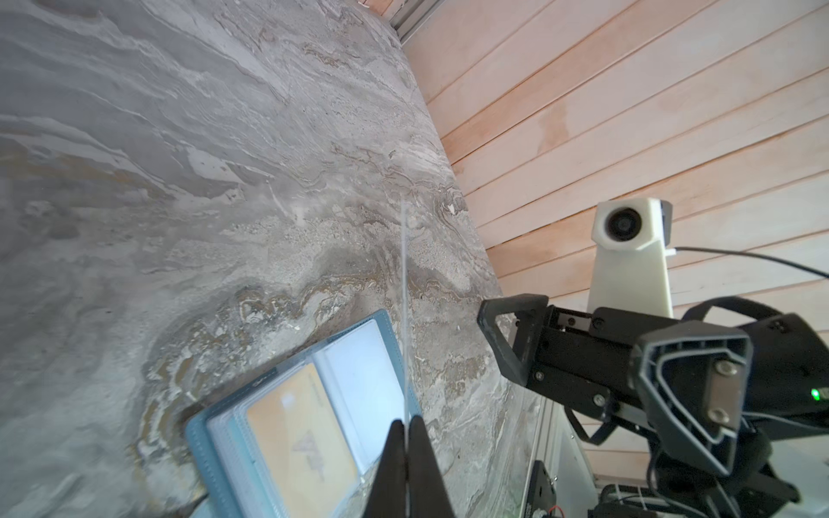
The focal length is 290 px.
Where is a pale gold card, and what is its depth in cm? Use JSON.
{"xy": [292, 419], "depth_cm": 19.0}
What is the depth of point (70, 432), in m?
0.13
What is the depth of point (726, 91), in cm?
40.4
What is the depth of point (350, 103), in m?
0.36
